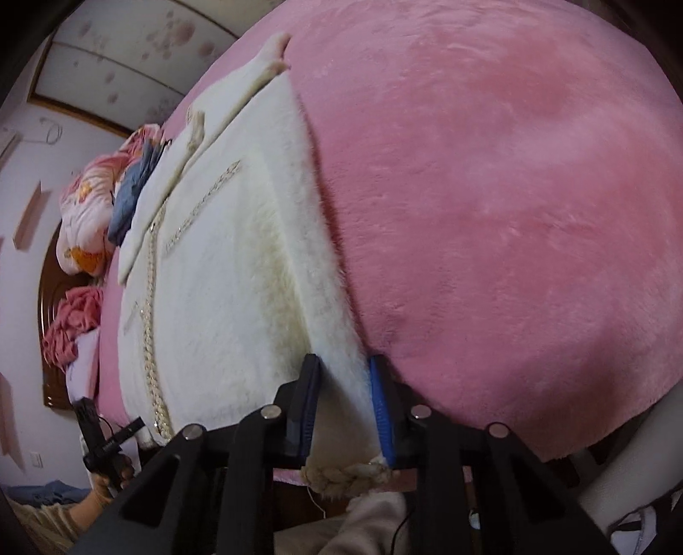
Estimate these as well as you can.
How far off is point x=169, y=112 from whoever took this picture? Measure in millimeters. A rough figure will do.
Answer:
1575 millimeters
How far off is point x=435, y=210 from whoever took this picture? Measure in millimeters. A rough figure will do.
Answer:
96 millimeters
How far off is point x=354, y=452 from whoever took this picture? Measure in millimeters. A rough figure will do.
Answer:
97 millimeters
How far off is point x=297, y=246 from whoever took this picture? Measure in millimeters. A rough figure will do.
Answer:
128 millimeters
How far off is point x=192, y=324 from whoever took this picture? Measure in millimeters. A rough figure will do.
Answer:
172 millimeters
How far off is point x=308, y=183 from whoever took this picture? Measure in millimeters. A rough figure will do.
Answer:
132 millimeters
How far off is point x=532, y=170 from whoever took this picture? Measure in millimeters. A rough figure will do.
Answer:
72 millimeters
